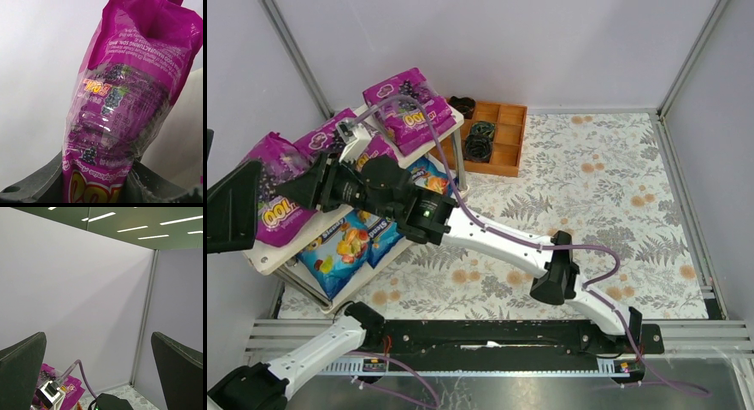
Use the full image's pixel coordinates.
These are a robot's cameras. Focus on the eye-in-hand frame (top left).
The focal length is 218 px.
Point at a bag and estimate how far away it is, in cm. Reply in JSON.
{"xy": [122, 100], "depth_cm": 8.9}
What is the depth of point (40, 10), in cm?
32.1
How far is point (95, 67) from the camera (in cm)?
9.7
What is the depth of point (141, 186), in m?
0.076
